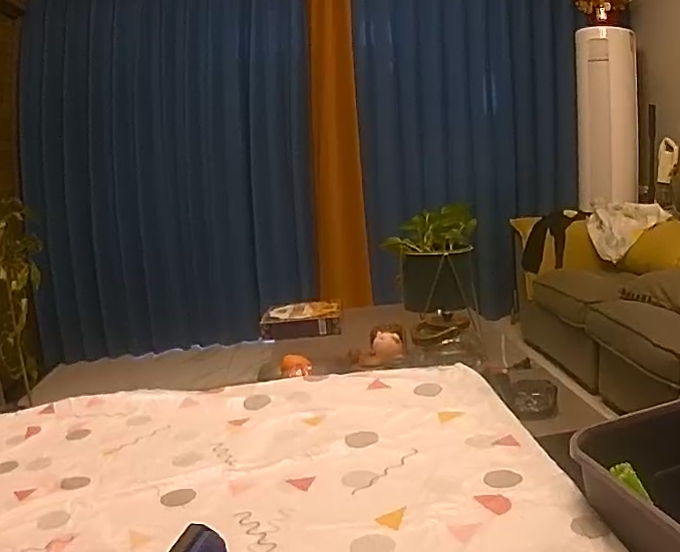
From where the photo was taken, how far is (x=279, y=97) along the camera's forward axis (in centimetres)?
332.1

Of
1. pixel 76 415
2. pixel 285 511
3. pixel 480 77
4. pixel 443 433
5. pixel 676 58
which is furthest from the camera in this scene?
pixel 480 77

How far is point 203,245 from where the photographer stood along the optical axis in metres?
3.398

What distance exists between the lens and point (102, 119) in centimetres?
327.2

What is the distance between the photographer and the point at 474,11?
3.305 meters

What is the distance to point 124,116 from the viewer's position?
3.280 m

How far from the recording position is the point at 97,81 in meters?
3.244

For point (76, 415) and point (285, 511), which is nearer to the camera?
point (285, 511)

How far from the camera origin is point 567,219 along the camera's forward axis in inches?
112.15

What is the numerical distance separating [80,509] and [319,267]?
2968 millimetres

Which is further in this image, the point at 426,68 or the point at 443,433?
the point at 426,68

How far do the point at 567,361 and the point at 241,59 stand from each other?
2326 mm

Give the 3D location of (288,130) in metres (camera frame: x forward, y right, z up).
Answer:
(3.346, -0.302, 0.793)

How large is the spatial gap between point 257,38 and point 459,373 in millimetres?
2985

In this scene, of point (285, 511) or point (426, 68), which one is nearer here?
point (285, 511)

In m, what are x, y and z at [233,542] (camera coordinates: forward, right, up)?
(0.424, -0.086, -0.190)

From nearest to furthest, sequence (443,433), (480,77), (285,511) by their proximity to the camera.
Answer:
(285,511) < (443,433) < (480,77)

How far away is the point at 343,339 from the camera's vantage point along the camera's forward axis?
179.5 cm

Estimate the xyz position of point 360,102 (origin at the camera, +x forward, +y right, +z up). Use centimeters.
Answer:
(334.5, 8.4, 95.5)

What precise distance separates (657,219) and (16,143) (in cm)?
346.4

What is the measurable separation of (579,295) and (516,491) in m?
1.978

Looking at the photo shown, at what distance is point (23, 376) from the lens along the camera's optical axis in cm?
242.5

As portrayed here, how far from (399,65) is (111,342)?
222.3cm
